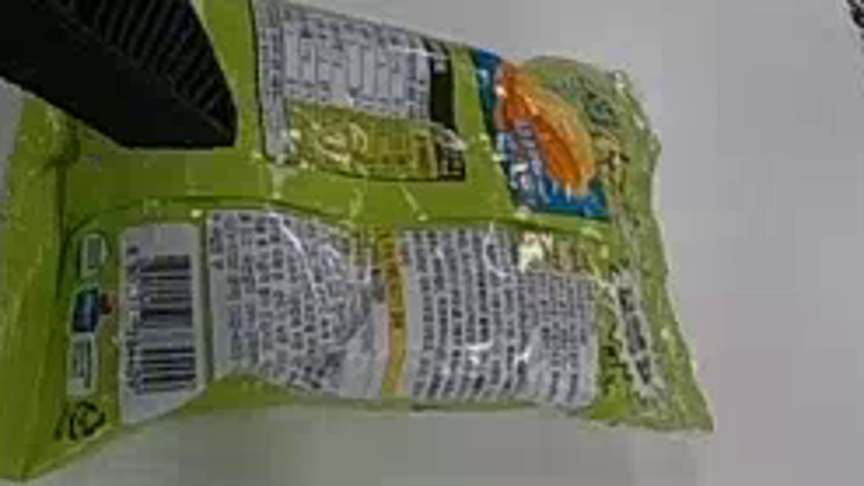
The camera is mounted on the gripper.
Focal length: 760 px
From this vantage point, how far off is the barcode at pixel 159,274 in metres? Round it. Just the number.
0.20
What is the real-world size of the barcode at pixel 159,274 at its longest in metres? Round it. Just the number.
0.04
